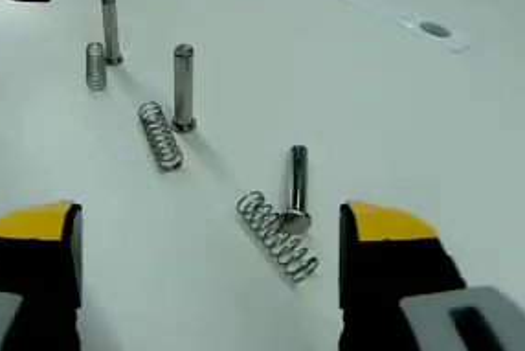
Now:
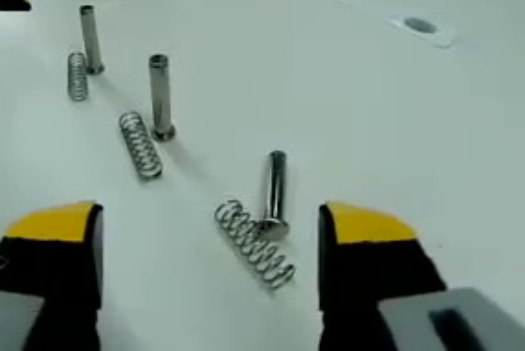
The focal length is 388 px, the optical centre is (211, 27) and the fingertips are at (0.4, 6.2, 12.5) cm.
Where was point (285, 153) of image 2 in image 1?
[306, 148]
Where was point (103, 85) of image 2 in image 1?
[122, 75]
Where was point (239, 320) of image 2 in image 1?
[259, 314]
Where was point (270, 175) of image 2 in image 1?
[292, 169]
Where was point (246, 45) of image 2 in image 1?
[264, 42]
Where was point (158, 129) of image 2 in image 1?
[179, 120]
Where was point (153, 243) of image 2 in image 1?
[172, 234]
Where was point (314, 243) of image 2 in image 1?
[335, 241]
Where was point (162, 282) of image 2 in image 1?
[181, 273]
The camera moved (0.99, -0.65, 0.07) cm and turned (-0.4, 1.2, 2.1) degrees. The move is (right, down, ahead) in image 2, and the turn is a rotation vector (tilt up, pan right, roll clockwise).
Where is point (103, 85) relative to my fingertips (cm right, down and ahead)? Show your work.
Match in image 1: (122, 75)
Lens distortion: too large to triangulate
Estimated depth ≈ 29.7 cm
Right of the camera ≈ -8.6 cm
Down from the camera ≈ 4.6 cm
From the fingertips = (right, down, depth) − fingertips = (-8.6, 4.6, 29.7) − (0.4, 6.2, 12.5) = (-9.0, -1.6, 17.2) cm
Would closing now pinch that exact spot? no
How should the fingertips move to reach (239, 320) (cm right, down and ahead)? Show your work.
Match in image 1: (259, 314)
Lens distortion: too large to triangulate
Estimated depth ≈ 13.2 cm
Right of the camera ≈ 1.2 cm
Down from the camera ≈ 12.7 cm
From the fingertips = (right, down, depth) − fingertips = (1.2, 12.7, 13.2) − (0.4, 6.2, 12.5) = (0.8, 6.5, 0.7) cm
Would closing now pinch that exact spot? no
